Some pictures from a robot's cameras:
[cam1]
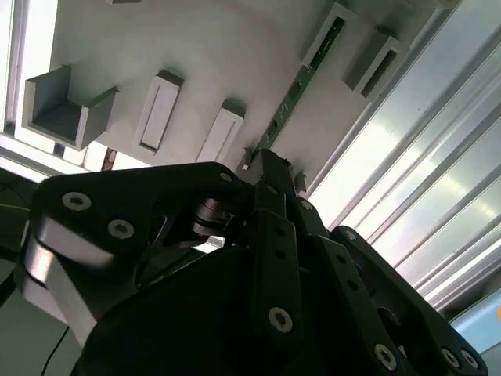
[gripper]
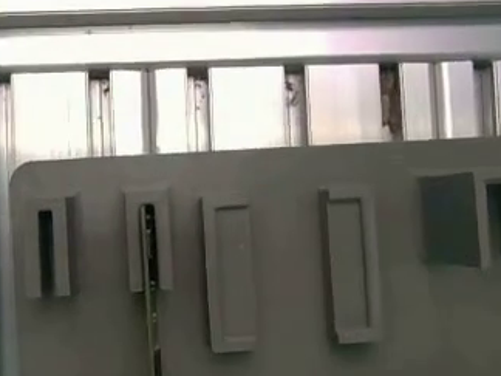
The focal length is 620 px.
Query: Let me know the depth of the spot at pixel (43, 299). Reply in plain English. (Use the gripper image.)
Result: Along the camera's viewing axis, the spot at pixel (43, 299) is 227 mm out.
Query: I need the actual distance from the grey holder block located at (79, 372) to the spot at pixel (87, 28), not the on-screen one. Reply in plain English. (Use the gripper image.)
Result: From the grey holder block located at (79, 372) to the spot at pixel (87, 28) it is 137 mm.
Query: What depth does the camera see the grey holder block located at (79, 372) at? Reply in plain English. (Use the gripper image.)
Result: The camera depth at the grey holder block located at (79, 372) is 229 mm.
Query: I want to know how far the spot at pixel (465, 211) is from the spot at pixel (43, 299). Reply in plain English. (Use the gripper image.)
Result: The straight-line distance between the spot at pixel (465, 211) and the spot at pixel (43, 299) is 156 mm.
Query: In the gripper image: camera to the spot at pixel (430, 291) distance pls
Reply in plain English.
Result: The spot at pixel (430, 291) has a depth from the camera of 255 mm.
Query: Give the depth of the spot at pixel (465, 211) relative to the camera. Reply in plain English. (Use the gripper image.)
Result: The spot at pixel (465, 211) sits 225 mm from the camera.
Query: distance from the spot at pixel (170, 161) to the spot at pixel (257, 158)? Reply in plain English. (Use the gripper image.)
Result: The spot at pixel (170, 161) and the spot at pixel (257, 158) are 34 mm apart.
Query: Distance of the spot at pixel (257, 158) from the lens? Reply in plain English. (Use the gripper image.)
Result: The spot at pixel (257, 158) sits 244 mm from the camera.
